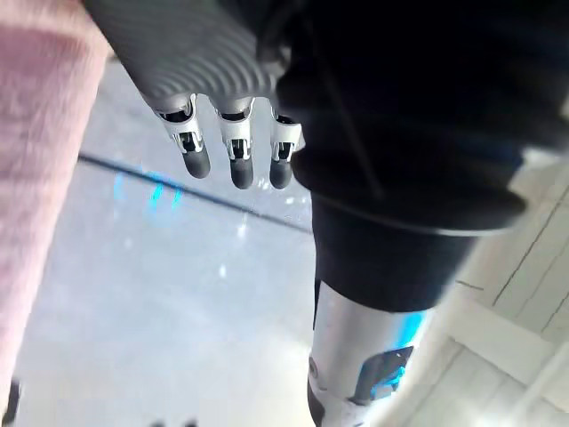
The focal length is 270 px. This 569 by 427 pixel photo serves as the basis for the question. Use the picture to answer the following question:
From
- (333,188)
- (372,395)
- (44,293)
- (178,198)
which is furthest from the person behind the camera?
(178,198)

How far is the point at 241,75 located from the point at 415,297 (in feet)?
0.234

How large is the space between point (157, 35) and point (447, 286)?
3.57 inches

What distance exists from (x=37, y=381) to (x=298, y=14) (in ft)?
0.754

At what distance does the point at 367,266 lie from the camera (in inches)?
2.49

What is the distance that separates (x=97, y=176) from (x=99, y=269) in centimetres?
5.7

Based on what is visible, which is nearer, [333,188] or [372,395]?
[333,188]

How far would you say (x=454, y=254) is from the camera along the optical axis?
6.1 centimetres

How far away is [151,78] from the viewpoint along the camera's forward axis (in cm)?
7.4

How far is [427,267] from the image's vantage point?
0.201 ft

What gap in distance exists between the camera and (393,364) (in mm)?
83

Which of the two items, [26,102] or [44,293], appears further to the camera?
[44,293]

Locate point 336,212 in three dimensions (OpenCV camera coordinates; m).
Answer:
(0.011, -0.003, 0.066)

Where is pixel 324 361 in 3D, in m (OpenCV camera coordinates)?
(0.011, 0.047, 0.092)

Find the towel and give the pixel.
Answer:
[41,169]

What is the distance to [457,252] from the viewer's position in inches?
2.40

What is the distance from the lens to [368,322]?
0.075 meters

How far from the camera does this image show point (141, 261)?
0.605 feet
